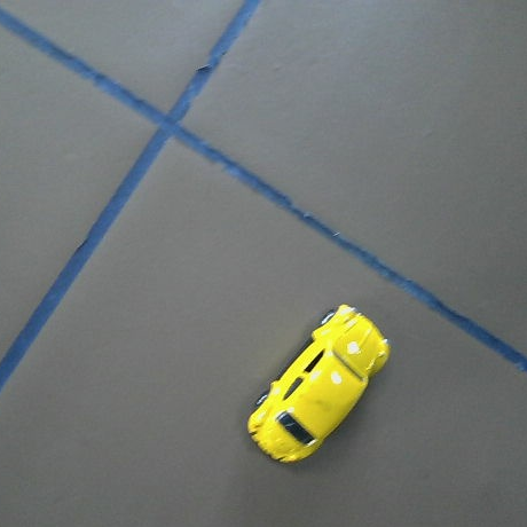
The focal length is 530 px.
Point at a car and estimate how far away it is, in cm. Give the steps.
Pixel: (304, 406)
Opposite edges: (266, 453), (370, 321)
Apparent size = sqrt((370 - 266)^2 + (453 - 321)^2) = 168 px
Physical size: about 10.7 cm
Distance = focal length * physical size / apparent size = 530 * 10.7 / 168 = 33.8 cm
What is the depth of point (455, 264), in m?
0.391
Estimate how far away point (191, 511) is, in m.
0.338
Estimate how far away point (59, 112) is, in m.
0.350
